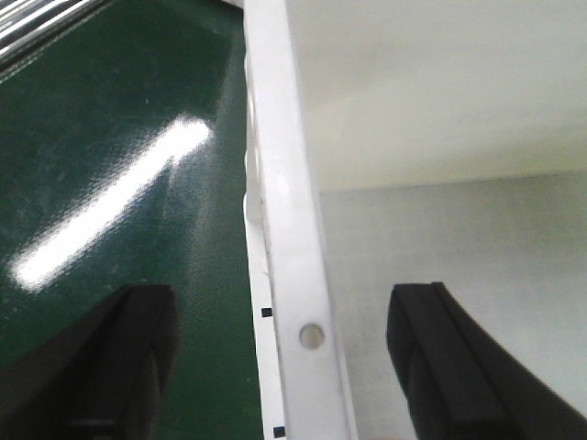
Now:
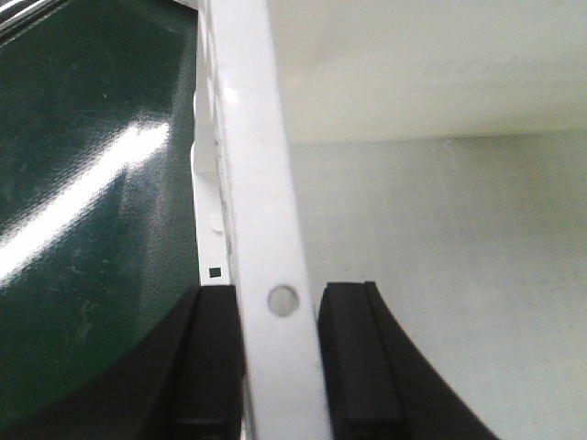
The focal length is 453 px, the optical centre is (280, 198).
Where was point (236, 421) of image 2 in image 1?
on the gripper
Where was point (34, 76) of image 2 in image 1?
[75, 80]
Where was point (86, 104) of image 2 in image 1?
[128, 110]
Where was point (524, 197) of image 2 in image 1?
out of view
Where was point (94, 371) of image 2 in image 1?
hidden
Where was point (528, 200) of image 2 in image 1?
out of view
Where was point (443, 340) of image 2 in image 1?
hidden
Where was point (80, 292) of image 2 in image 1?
hidden
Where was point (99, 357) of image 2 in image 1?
hidden
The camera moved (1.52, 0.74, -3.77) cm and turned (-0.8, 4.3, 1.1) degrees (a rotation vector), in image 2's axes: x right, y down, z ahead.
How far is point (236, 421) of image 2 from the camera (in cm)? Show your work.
In image 1: it moves with the camera, so can't triangulate
Depth by eye ≈ 7.5 cm
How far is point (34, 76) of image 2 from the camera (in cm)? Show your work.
In image 1: (75, 80)
Lens distortion: small
Without the rotation = (75, 80) rotated by (0.8, -4.3, -1.1) degrees = (29, 73)
Parallax in x = 29 - 34 = -5 px, too small to triangulate
Depth by eye ≈ 42.2 cm
